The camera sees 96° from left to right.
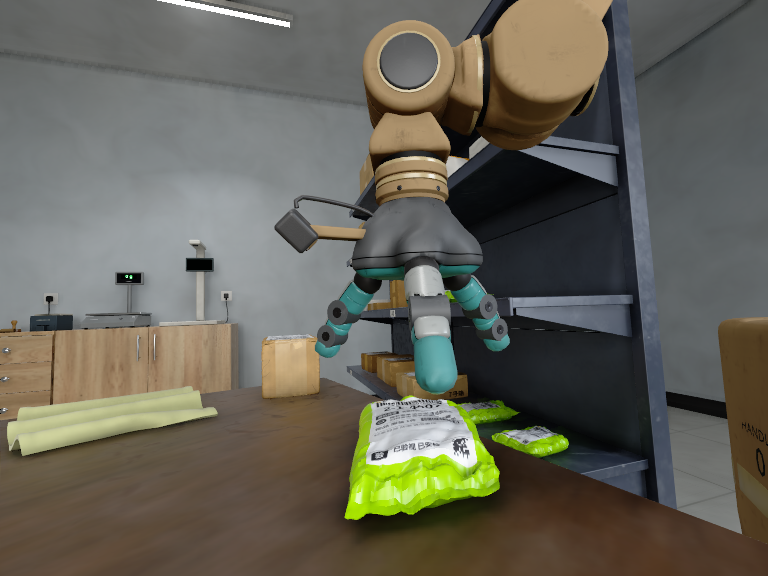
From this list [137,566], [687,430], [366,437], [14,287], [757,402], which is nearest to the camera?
[137,566]

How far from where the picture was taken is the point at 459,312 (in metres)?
0.894

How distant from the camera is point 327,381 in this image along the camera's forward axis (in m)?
0.663

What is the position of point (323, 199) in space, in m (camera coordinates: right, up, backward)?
(-0.043, 0.063, -0.244)

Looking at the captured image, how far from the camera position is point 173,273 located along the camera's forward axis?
9.095 ft

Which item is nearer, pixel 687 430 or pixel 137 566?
pixel 137 566

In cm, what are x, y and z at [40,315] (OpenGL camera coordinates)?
(-226.2, -18.1, -226.5)

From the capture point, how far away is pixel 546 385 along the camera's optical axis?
106.9cm

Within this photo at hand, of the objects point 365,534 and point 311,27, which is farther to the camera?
point 311,27

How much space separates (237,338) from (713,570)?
2.985 m

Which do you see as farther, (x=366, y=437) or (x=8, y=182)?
(x=8, y=182)

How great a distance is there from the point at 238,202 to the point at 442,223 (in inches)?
121.83

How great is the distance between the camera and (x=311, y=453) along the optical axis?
315 mm

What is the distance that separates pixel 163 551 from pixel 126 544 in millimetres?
26

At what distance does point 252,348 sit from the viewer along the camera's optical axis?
2898mm

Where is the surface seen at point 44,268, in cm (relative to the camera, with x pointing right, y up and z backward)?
(-249.6, 14.3, -252.8)

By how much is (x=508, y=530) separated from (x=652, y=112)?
393.8cm

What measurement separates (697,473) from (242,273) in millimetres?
3195

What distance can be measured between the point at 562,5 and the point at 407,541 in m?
0.363

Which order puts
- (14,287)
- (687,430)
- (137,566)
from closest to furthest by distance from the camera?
1. (137,566)
2. (687,430)
3. (14,287)

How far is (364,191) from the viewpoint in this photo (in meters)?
2.045

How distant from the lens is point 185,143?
2.881 m

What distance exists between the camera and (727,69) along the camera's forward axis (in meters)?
2.476
